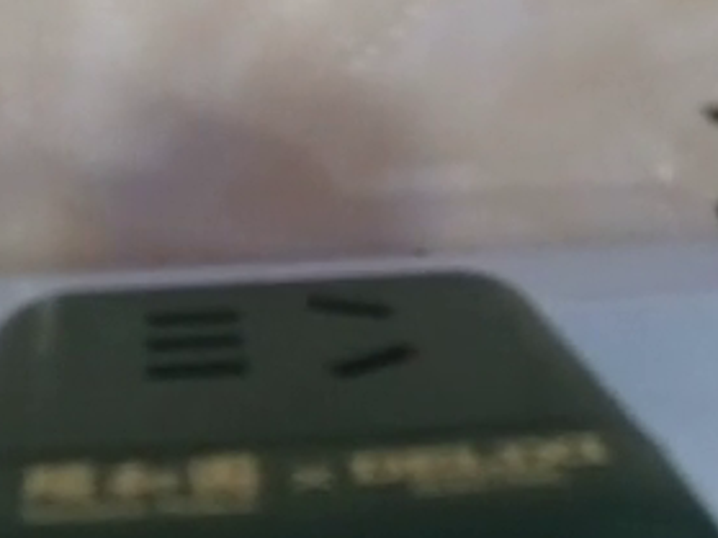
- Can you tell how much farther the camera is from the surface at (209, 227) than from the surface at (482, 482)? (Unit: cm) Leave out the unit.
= 7.4
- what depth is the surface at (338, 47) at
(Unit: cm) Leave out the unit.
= 15.8
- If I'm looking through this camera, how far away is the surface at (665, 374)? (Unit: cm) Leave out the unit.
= 14.0
